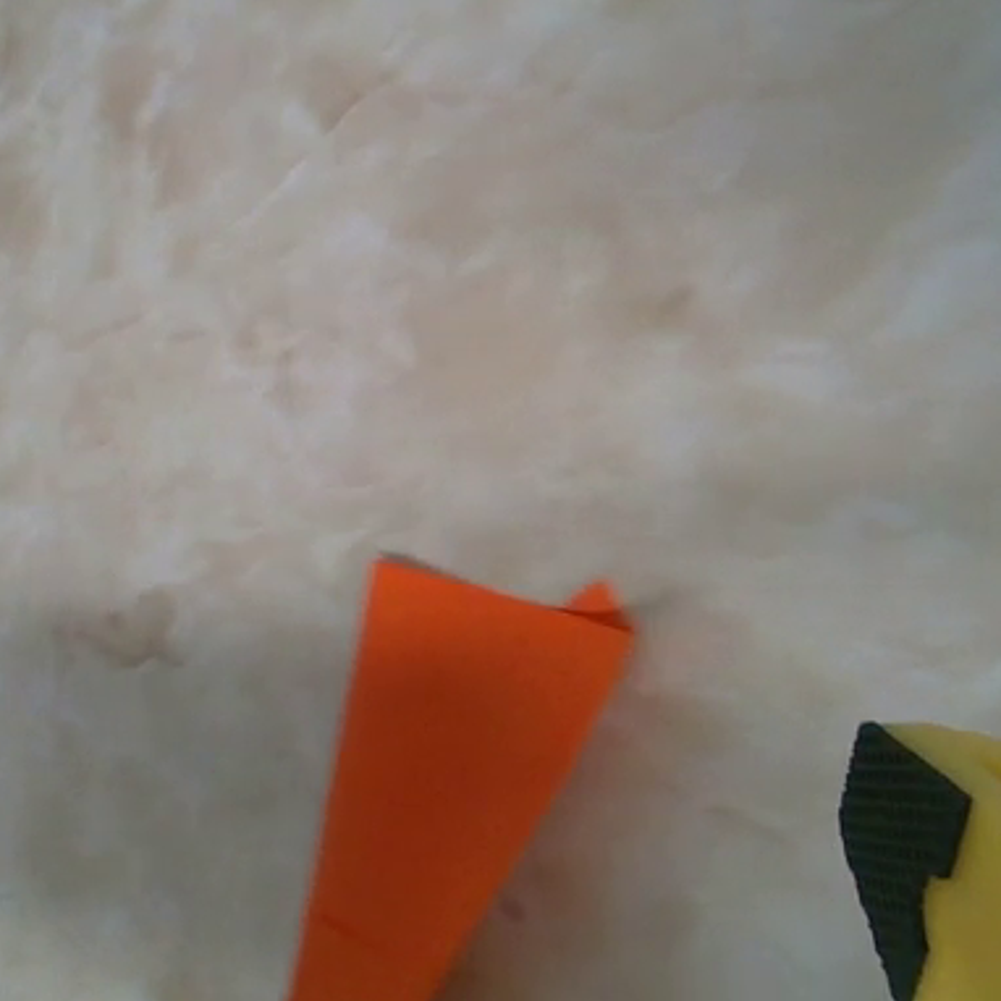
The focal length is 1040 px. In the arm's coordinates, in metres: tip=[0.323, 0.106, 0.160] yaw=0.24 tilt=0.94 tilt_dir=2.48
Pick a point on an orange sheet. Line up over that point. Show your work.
Orange sheet: at (483, 687)
Spot straight below the gripper: (898, 694)
Gap right in the picture ≈ -0.099 m
Gap up in the picture ≈ 0.000 m
Picture right, in the arm's axes = (cos(yaw), sin(yaw)) = (cos(0.24), sin(0.24)) = (0.971, 0.238)
Picture up, in the arm's axes = (-sin(yaw), cos(yaw)) = (-0.238, 0.971)
Move = gap right × picture right + gap up × picture up = -0.099 × (0.971, 0.238) + 0.000 × (-0.238, 0.971) = (-0.096, -0.024) m
New position = tip + move = (0.323, 0.106) + (-0.096, -0.024) = (0.227, 0.082) m
Length of the move = √((-0.096)² + (-0.024)²) = 0.099 m
Lined up to begin with (within 0.02 m)? 0.099 ≥ 0.02, so no
